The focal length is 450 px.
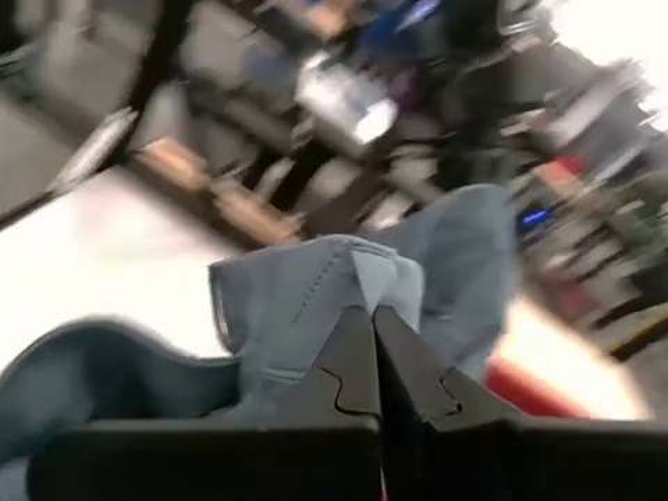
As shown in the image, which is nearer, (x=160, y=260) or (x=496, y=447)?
(x=496, y=447)

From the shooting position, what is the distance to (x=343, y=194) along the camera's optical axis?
752mm

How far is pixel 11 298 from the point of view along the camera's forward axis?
50.7 centimetres

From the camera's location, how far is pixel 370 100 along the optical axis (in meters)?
1.36

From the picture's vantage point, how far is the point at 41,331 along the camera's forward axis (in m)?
0.50

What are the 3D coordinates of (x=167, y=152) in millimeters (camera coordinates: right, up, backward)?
(-325, 192, -867)

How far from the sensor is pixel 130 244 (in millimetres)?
675

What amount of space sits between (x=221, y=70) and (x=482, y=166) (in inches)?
36.32

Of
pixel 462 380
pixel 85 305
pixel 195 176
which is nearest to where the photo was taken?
pixel 462 380

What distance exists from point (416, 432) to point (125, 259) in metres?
0.67

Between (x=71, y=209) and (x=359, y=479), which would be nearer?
(x=359, y=479)

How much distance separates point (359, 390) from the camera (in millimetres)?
65

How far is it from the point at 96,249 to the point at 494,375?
0.59 m

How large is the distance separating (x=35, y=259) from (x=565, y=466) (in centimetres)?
66.1

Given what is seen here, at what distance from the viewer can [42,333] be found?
0.50m

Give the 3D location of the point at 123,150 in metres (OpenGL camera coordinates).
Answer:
(-0.329, 0.155, -0.690)

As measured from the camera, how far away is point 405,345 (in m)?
0.08

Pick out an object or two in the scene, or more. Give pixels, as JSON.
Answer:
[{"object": "garment", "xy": [344, 298]}]
